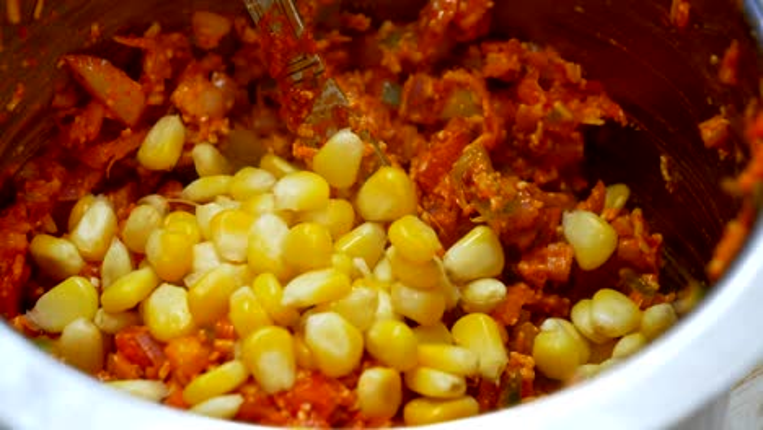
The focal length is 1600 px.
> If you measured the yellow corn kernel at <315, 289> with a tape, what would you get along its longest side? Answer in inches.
0.4 in.
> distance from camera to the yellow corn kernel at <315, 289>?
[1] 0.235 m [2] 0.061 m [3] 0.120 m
[1]
